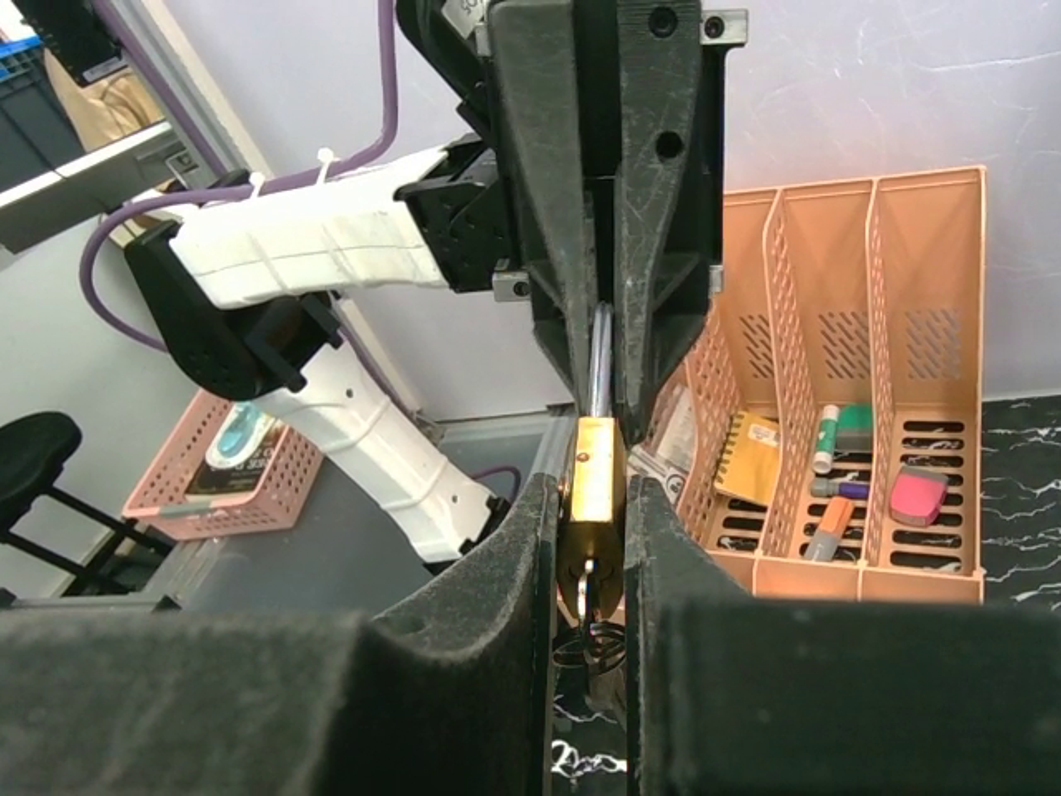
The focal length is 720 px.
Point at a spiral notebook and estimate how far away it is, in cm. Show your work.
Pixel: (746, 476)
Edge pixels: (723, 450), (778, 464)
Size in the image = √((778 - 723)² + (464 - 450)²) = 57 px
Actual size ≈ 5.6 cm
Distance from the camera = focal length · actual size / size in the image = 720 · 5.6 / 57 = 70.7 cm
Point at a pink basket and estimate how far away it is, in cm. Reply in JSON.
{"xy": [252, 513], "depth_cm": 87.7}
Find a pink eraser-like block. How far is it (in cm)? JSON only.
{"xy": [922, 488], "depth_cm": 65.1}
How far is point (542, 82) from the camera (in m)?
0.18
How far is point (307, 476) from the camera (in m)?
0.94
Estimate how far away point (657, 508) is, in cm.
12.0
